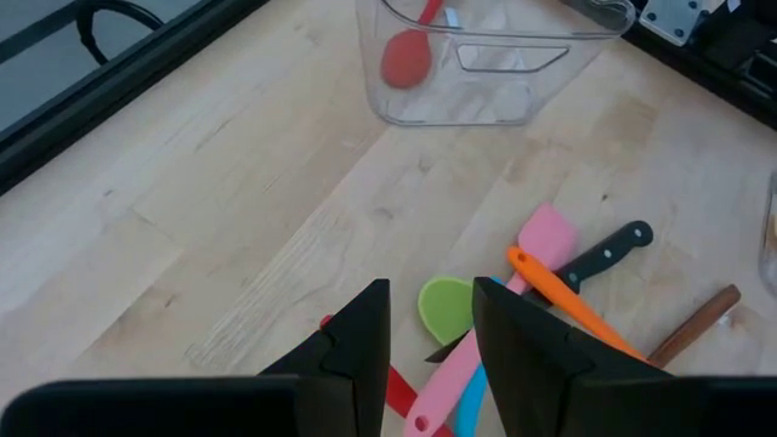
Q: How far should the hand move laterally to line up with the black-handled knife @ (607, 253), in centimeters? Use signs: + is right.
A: +14.4
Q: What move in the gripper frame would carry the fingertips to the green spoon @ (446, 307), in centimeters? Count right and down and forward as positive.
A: (+2.4, +8.3, +12.3)
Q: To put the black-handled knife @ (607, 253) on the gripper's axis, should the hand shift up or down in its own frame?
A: down
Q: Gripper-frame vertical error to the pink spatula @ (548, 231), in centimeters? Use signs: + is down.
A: +5.0
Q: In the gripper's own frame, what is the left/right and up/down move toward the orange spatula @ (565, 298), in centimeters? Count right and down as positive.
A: (+10.0, +7.6)
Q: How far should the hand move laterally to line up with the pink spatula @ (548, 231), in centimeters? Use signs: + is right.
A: +10.5
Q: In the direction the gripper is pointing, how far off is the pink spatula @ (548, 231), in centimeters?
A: 17.5
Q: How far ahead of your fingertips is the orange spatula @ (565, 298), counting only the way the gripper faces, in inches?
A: 4.9
